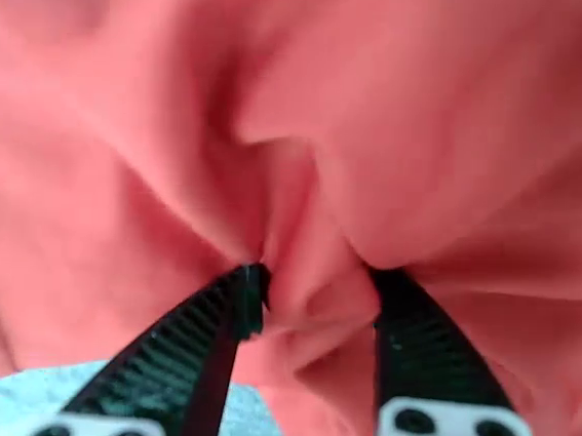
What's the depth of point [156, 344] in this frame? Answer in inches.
3.8 in
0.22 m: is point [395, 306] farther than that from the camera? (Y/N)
N
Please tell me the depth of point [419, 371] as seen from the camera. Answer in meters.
0.090 m
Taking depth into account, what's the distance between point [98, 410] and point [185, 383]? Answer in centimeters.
1.5 cm
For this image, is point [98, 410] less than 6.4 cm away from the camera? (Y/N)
N
